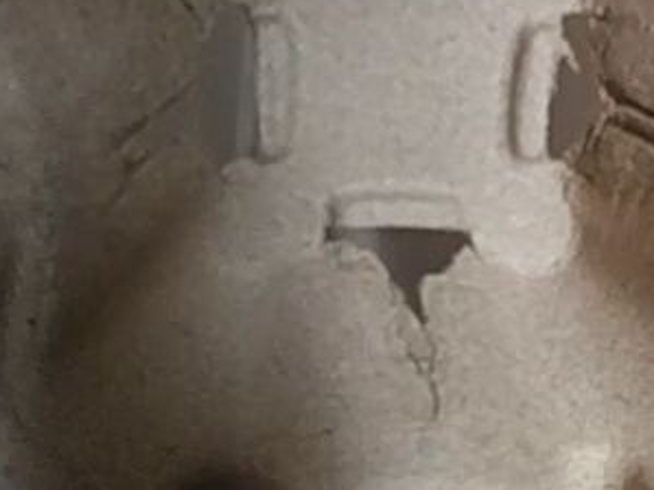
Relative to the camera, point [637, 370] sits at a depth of 9.2 cm.
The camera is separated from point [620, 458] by 8.8 cm.
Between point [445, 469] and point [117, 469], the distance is 4.1 cm.
